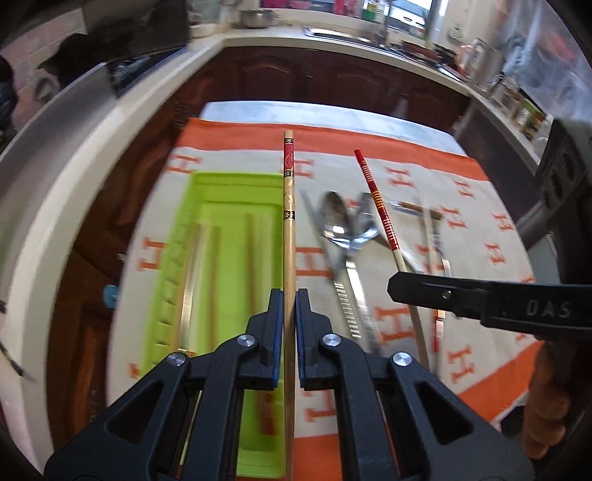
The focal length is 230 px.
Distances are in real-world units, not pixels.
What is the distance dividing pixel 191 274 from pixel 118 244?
0.598 ft

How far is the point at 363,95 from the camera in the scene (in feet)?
2.544

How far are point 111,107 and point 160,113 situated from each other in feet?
0.380

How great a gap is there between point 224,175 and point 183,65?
367mm

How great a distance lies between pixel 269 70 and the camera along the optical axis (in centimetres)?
68.7

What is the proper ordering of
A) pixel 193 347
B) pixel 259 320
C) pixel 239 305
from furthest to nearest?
pixel 239 305 > pixel 193 347 > pixel 259 320

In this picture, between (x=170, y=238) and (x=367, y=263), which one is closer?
(x=170, y=238)

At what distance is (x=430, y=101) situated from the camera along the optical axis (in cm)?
75.2

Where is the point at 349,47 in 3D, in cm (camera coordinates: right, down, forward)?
(20.1, -69.6, 59.6)

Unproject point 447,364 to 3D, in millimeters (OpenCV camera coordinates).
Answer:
(179, 148, 198)

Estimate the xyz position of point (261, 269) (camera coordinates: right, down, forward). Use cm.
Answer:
(-3.6, 3.1, 24.0)

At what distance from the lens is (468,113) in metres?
0.714

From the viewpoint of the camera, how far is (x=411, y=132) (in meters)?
0.463

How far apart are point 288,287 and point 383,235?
205 mm

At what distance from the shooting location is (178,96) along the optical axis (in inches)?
15.68

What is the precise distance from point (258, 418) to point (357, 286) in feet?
0.562

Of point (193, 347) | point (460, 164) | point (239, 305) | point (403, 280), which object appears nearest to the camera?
point (403, 280)

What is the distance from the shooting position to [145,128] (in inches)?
11.96

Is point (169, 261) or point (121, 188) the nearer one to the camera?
point (169, 261)

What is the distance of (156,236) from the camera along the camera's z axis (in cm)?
24.1

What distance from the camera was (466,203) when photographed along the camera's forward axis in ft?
1.139

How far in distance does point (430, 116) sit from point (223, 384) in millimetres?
1176

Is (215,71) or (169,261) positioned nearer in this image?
(169,261)
